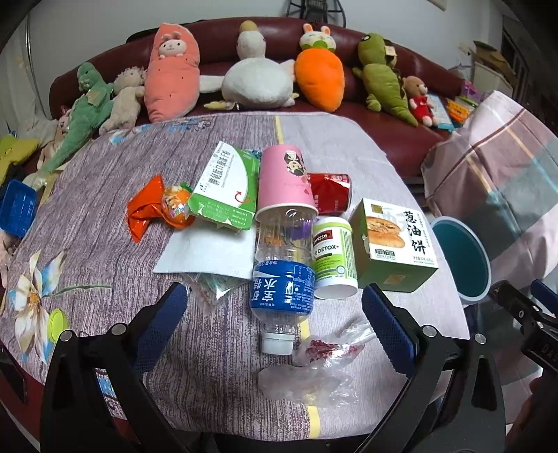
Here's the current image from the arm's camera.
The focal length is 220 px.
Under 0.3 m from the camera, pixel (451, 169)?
no
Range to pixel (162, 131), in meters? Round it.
Depth: 0.49 m.
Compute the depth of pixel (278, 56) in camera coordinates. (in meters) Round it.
The depth is 0.80 m.
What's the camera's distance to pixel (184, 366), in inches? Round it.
Roughly 7 in.
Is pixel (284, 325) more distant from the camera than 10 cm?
yes
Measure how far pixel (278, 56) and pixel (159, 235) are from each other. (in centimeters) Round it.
Estimated: 100 cm.
